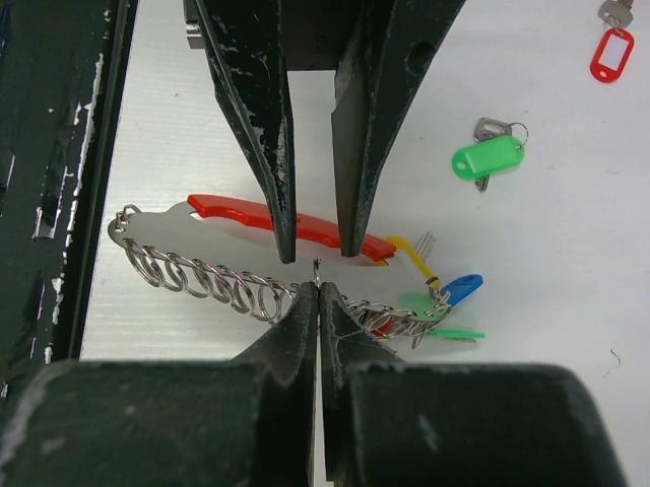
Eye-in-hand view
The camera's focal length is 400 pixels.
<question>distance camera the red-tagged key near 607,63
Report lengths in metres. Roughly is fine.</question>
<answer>0.29 m</answer>
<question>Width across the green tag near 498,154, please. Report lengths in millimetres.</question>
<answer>20 mm</answer>
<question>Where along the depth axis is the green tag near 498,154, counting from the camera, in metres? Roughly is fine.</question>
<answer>0.25 m</answer>
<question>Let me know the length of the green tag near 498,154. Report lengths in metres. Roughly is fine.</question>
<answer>0.05 m</answer>
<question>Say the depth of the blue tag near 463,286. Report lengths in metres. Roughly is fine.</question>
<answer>0.23 m</answer>
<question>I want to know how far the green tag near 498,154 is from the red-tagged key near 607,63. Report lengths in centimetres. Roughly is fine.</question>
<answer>13 cm</answer>
